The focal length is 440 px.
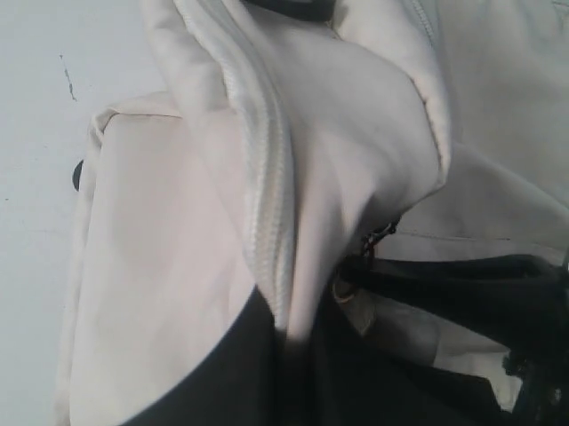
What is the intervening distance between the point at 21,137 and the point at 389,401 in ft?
1.109

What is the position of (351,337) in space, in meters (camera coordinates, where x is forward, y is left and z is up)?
(0.085, -0.013, -0.028)

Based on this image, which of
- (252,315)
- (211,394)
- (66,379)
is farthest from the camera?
(66,379)

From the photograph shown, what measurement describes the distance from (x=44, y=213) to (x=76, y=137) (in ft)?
0.214

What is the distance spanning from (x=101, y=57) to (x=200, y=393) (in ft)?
1.212

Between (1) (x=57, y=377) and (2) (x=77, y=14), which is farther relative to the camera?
(2) (x=77, y=14)

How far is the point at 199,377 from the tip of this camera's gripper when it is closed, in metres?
0.050

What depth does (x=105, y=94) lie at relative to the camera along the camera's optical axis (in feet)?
1.186

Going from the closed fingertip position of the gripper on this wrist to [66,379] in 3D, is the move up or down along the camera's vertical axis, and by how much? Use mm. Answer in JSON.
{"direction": "down", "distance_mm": 77}

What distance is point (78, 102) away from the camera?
0.350 meters

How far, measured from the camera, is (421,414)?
61 mm

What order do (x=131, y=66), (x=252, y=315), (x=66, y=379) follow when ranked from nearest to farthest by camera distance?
(x=252, y=315) → (x=66, y=379) → (x=131, y=66)

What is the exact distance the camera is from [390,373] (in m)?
0.074

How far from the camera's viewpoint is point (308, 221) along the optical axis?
0.101 meters

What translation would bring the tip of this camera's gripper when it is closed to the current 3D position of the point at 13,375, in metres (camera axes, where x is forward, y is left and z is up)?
(0.139, 0.160, -0.075)

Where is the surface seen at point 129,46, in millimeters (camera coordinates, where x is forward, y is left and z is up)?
(390, 136, 130)

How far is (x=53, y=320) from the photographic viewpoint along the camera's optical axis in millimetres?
279

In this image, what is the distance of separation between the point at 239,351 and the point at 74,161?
293 mm

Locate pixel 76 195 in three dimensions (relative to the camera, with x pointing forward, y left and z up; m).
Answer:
(0.317, 0.148, -0.002)

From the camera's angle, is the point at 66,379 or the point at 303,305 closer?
the point at 303,305

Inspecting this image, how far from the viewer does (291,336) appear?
0.090m

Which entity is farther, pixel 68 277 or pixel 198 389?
pixel 68 277

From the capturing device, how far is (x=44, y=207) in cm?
30.7

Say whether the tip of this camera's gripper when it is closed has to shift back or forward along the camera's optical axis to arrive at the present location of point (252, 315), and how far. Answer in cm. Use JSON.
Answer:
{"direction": "back", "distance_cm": 2.5}

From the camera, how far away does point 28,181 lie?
311 millimetres
